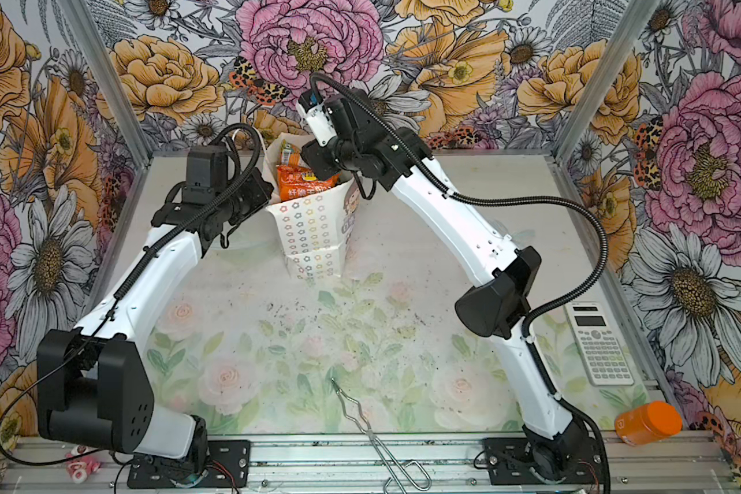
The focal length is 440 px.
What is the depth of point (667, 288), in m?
0.89
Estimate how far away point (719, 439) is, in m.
0.77
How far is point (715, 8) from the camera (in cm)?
77.8
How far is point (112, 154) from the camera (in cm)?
112.1
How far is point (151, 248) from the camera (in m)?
0.53
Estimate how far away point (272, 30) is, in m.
1.00
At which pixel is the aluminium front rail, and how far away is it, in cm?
(693, 463), 76.9 cm
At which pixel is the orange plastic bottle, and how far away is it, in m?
(655, 420), 0.708 m
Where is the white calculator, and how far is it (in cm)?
(607, 366), 85.0 cm
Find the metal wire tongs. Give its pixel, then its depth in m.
(395, 483), 0.742 m
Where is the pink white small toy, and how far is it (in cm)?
(78, 468), 72.4 cm
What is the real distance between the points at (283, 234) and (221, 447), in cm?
38.8
